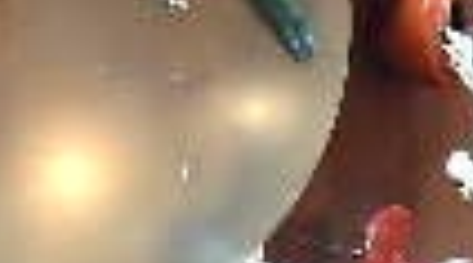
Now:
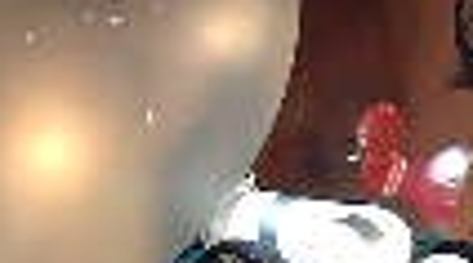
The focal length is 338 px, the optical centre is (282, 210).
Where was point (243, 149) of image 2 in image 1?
[259, 224]
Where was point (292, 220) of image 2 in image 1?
out of view
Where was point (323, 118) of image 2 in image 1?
[335, 209]
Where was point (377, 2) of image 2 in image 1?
[407, 109]
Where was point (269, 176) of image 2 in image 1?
[277, 254]
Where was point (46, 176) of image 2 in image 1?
[77, 197]
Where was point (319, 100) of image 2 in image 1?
[334, 192]
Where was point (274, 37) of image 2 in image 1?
[310, 132]
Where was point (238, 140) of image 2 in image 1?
[258, 215]
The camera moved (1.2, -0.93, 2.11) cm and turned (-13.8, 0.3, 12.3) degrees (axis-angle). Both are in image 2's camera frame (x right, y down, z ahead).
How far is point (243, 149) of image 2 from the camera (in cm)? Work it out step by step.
Match in image 1: (259, 224)
Lens distortion: small
Without the rotation = (259, 224) rotated by (13.8, -0.3, -12.3) degrees = (252, 147)
Disparity in x = 252 − 243 = 9 px, too small to triangulate
Depth ≈ 49.3 cm
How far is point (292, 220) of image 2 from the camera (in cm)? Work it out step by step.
Match in image 1: out of view, so can't triangulate
Depth ≈ 45.0 cm
